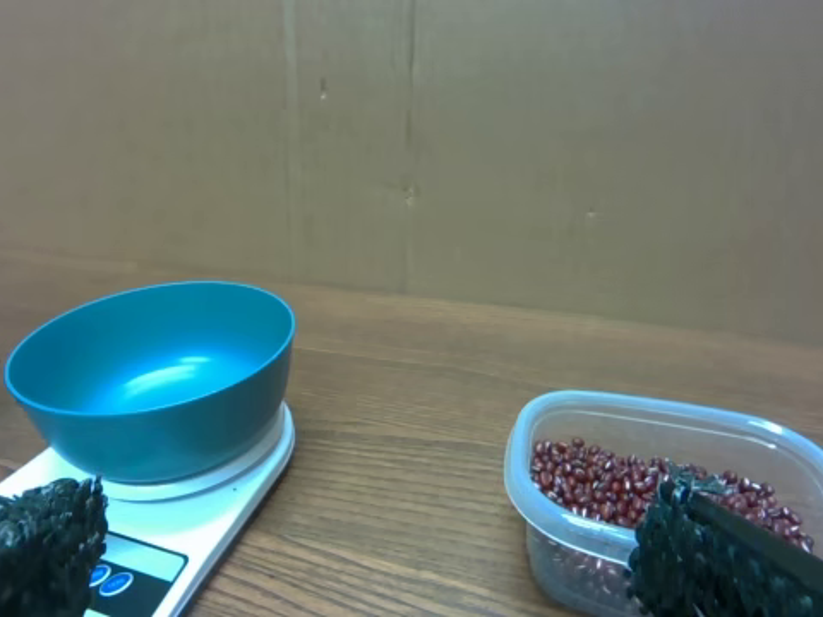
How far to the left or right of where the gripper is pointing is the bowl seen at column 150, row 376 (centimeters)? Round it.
Left 17 centimetres.
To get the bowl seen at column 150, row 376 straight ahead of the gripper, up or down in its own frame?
Down.
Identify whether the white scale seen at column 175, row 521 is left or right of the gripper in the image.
Left.
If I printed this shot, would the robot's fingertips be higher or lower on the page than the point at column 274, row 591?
Higher.
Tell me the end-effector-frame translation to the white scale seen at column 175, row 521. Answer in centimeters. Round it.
Left 12 centimetres; down 17 centimetres; forward 16 centimetres.
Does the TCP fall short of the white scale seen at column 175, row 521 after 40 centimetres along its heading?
Nope.
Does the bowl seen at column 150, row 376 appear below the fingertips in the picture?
Nope.
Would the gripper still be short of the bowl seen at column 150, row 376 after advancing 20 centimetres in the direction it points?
Yep.
